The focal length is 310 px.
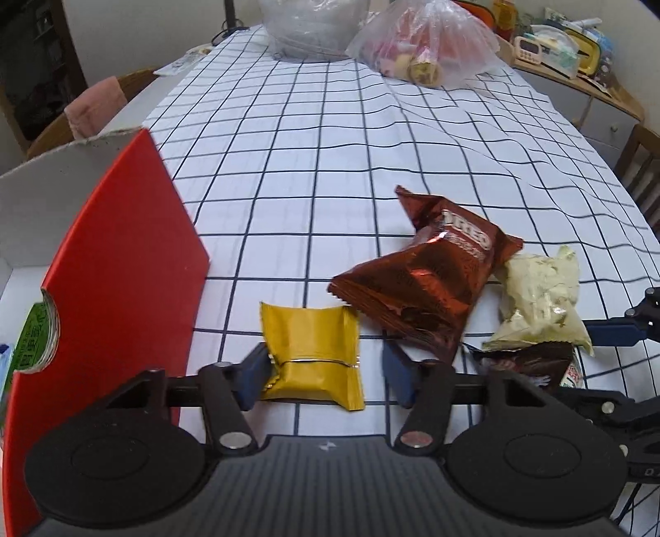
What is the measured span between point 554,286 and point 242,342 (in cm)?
17.9

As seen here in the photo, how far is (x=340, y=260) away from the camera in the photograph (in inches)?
8.00

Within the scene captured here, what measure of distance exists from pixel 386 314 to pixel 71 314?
141 mm

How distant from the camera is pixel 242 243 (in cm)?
21.5

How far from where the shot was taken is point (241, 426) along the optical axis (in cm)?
6.5

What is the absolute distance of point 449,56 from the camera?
338mm

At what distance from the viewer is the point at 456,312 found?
138 millimetres

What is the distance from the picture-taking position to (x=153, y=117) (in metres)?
0.356

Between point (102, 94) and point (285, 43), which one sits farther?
point (102, 94)

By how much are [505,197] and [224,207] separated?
24.2cm

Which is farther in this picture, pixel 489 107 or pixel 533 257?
pixel 489 107

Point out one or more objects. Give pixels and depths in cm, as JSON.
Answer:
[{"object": "brown-red foil bag", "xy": [425, 281], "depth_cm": 14.1}, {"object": "checked tablecloth", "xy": [371, 123], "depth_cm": 30.4}, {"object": "red box", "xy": [123, 256], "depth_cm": 10.9}, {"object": "yellow packet", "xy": [313, 355], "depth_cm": 14.5}]

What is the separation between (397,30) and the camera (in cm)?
33.8

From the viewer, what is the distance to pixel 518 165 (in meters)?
0.267

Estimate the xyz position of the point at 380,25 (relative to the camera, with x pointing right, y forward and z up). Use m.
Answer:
(0.083, 0.349, 0.377)

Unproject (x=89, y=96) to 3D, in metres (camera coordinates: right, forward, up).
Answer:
(-0.539, 0.453, 0.407)

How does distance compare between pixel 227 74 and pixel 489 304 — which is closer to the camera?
pixel 489 304

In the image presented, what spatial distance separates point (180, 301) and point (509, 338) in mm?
182
